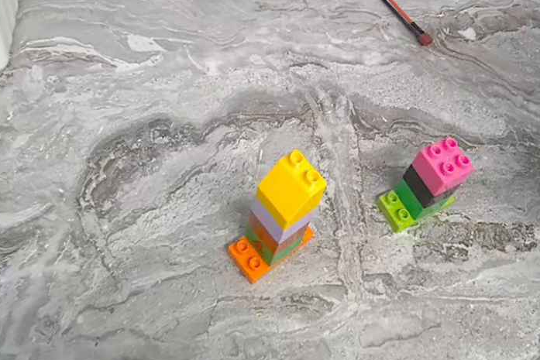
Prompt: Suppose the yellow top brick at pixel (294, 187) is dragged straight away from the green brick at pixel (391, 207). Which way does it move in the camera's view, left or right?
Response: Left.

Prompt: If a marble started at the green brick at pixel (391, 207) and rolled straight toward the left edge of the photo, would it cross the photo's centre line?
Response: Yes.

